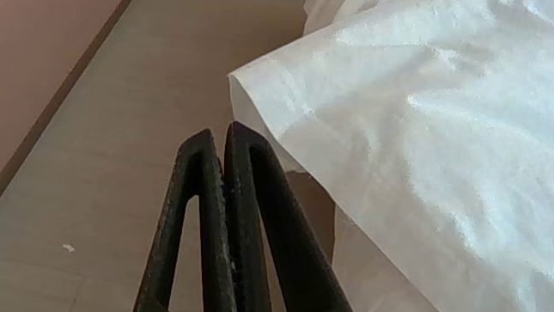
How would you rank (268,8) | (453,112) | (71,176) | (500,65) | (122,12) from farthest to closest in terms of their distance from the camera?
(268,8)
(122,12)
(71,176)
(500,65)
(453,112)

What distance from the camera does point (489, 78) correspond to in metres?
0.582

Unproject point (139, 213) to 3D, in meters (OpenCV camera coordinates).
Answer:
(-0.319, 0.134, 1.259)

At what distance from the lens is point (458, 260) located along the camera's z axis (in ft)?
1.451

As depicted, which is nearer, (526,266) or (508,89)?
(526,266)

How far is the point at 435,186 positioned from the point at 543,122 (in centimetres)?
13.7

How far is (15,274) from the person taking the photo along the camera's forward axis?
1.052m

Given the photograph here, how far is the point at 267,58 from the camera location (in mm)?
625

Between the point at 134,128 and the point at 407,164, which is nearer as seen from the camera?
the point at 407,164

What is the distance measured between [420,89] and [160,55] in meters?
1.408

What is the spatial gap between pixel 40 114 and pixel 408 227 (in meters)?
1.197

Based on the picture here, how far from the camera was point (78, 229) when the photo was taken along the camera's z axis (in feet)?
3.879

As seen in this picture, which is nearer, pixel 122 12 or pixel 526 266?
pixel 526 266

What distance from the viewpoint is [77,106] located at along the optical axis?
5.062 ft

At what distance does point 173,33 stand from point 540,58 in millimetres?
1550

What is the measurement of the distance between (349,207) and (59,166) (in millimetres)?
1010

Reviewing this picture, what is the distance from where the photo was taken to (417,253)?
46.6 centimetres

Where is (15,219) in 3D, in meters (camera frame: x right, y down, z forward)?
(-0.583, 0.142, 1.166)

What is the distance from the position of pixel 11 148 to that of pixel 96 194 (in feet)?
0.773

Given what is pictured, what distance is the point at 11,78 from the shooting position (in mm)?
1195

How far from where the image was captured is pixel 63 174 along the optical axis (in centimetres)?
130.8

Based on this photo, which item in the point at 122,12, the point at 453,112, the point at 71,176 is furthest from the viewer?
the point at 122,12

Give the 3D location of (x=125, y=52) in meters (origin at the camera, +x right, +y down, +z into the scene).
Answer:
(-0.509, -0.346, 1.829)
